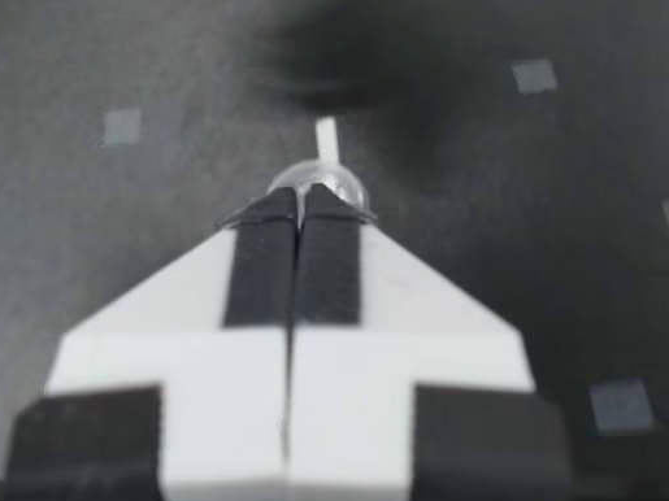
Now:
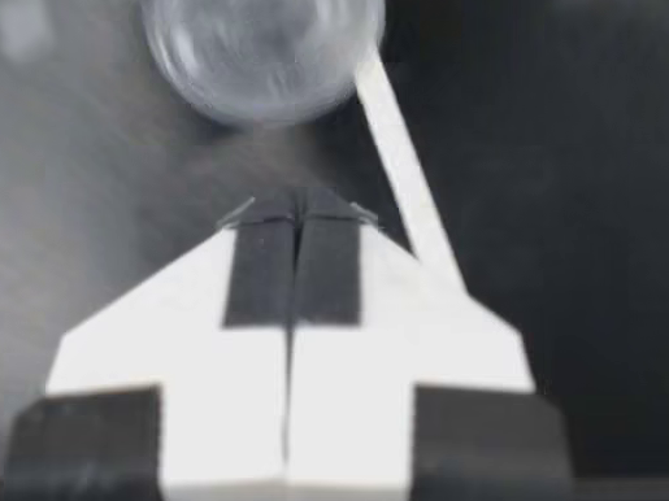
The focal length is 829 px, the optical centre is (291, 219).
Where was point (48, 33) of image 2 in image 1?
[139, 134]
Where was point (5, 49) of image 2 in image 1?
[106, 135]
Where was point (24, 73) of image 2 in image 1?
[114, 153]
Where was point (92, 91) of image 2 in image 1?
[158, 178]
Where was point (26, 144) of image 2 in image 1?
[102, 197]
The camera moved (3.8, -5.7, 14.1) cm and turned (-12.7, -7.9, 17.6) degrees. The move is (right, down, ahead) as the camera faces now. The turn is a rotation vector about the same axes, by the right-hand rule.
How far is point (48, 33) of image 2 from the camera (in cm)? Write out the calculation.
Match in image 1: (139, 134)
Lens distortion: small
With the camera's turn undone = (139, 134) rotated by (12.7, 7.9, -17.6) degrees = (202, -18)
Disparity in x = 202 - 48 = 154 px
Pixels from centre = 202 - 291 = -89 px
Depth = (focal length × move right - pixels from centre × move ahead) / disparity = (829 × 3.8 - (-89) × 14.1) / 154 = (3150.2 - (-1254.9)) / 154 = 4405.1 / 154 = 28.6 cm
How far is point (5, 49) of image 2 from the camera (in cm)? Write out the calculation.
Match in image 1: (106, 135)
Lens distortion: small
With the camera's turn undone = (106, 135) rotated by (12.7, 7.9, -17.6) degrees = (171, -6)
Disparity in x = 171 - 5 = 166 px
Pixels from centre = 171 - 291 = -120 px
Depth = (focal length × move right - pixels from centre × move ahead) / disparity = (829 × 3.8 - (-120) × 14.1) / 166 = (3150.2 - (-1692)) / 166 = 4842.2 / 166 = 29.2 cm
